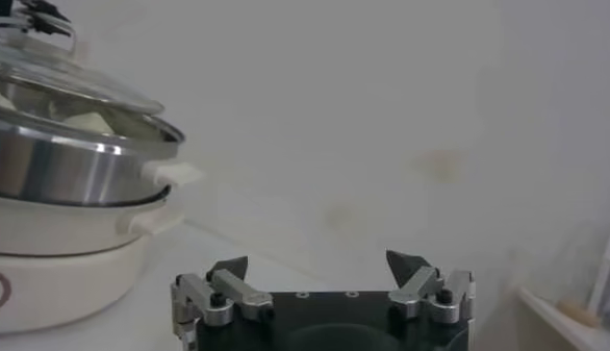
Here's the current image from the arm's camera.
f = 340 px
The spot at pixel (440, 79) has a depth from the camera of 664 mm.
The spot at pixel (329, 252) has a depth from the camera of 727 mm.
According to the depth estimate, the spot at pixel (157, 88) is 735 mm from the camera.
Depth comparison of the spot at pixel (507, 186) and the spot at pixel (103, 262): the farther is the spot at pixel (507, 186).
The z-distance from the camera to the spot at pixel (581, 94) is 640 mm.
